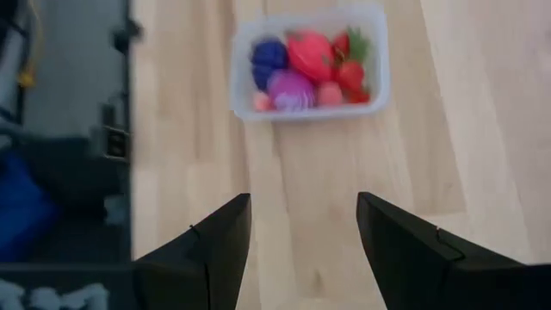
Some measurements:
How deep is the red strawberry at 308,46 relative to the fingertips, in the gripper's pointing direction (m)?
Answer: 0.228
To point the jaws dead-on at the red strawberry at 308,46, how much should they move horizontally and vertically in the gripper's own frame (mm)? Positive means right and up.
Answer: (24, 62)
